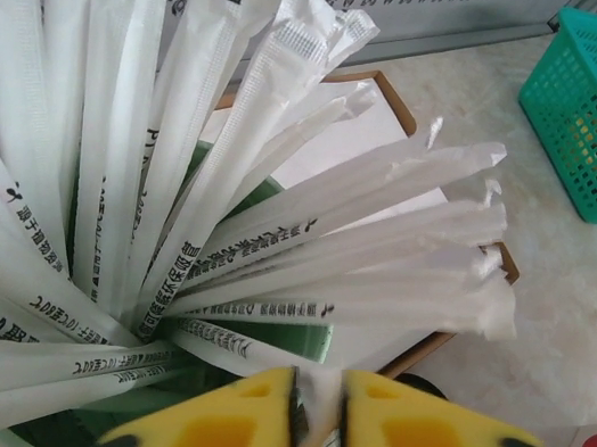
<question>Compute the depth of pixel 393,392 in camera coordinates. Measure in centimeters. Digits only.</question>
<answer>7.9</answer>
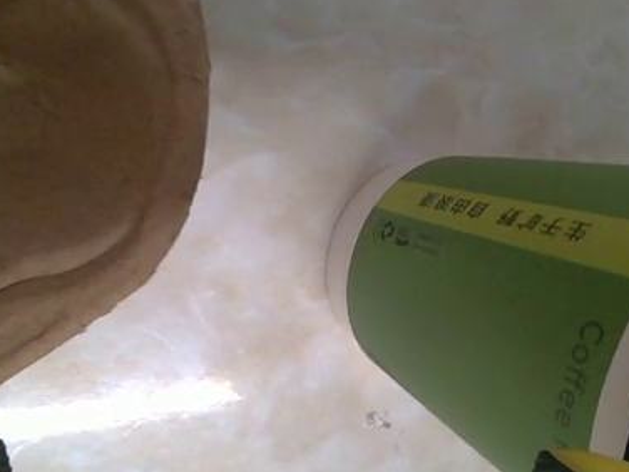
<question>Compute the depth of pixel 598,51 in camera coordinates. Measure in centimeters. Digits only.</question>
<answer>23.3</answer>
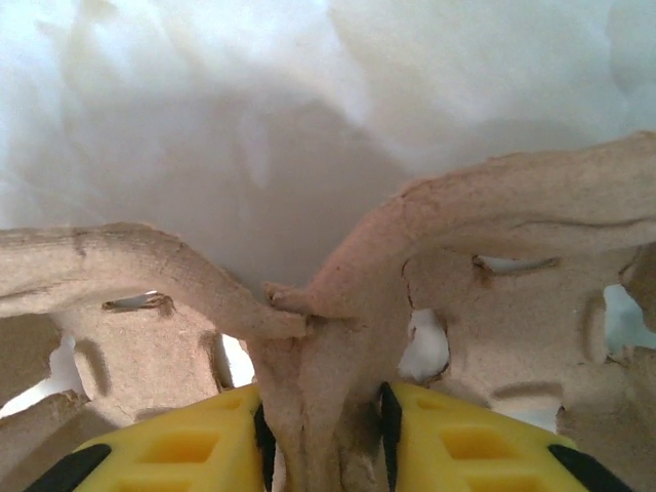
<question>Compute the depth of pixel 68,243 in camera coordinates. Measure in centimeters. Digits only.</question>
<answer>6.8</answer>
